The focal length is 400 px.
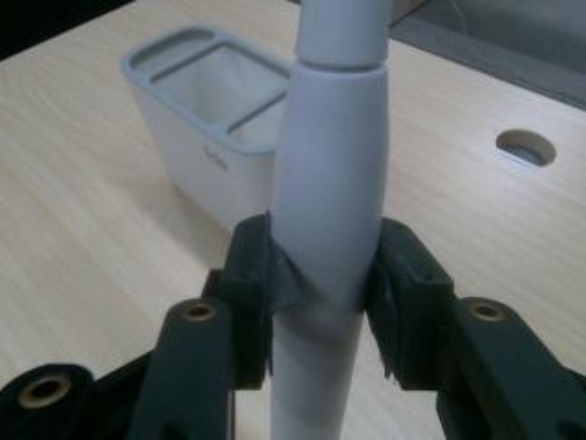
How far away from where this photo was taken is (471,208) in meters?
0.325

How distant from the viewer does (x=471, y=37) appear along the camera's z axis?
5.200 ft

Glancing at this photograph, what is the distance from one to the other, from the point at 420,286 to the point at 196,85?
270mm

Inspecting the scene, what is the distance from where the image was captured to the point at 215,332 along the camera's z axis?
0.208 feet

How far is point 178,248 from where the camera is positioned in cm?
30.8

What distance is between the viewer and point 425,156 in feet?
1.184

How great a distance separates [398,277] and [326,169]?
0.026m

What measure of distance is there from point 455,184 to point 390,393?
0.184 metres

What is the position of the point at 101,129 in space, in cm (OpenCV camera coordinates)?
(-19.4, -9.2, 39.6)

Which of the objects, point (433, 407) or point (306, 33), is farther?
point (433, 407)

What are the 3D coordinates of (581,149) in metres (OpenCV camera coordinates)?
(0.258, -0.063, 0.361)

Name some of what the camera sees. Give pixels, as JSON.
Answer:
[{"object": "holder", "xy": [209, 118]}]

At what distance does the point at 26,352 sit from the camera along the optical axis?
0.857ft

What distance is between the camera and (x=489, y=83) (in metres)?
0.423

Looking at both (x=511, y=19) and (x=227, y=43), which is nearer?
(x=227, y=43)

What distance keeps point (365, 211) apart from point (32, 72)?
1.743ft

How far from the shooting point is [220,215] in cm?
29.7

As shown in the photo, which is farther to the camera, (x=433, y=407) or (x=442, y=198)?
(x=442, y=198)
